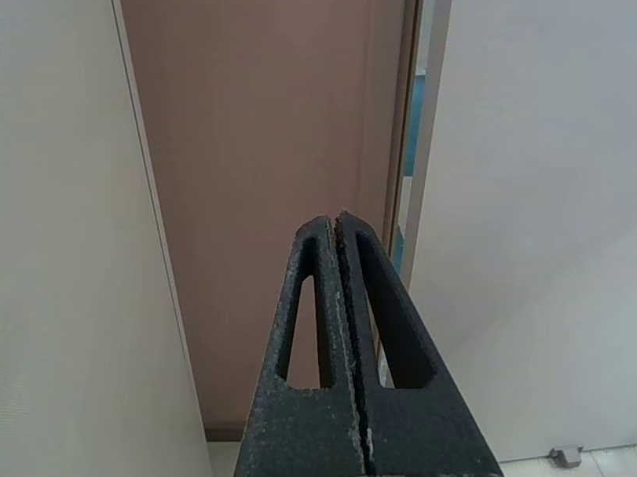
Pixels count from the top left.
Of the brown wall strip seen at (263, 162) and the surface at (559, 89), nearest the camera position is the surface at (559, 89).
